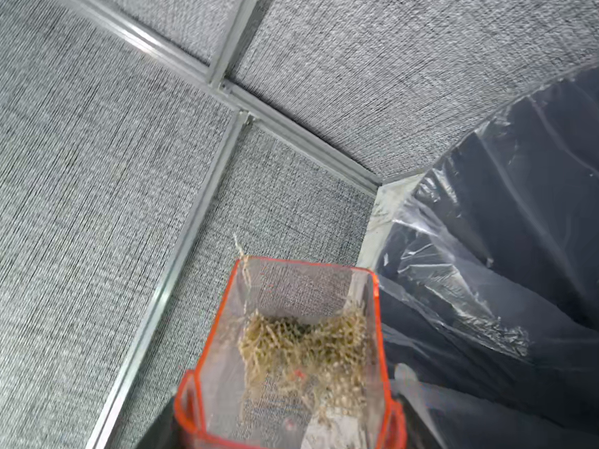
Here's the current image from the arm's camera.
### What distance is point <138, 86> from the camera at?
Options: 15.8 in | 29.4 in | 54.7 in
29.4 in

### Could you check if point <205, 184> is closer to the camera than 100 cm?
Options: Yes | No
Yes

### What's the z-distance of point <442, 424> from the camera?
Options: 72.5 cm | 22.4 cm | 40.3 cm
22.4 cm

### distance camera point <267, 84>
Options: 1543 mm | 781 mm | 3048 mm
781 mm

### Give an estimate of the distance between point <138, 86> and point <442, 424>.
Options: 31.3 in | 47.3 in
31.3 in

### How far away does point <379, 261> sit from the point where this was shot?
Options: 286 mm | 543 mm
286 mm

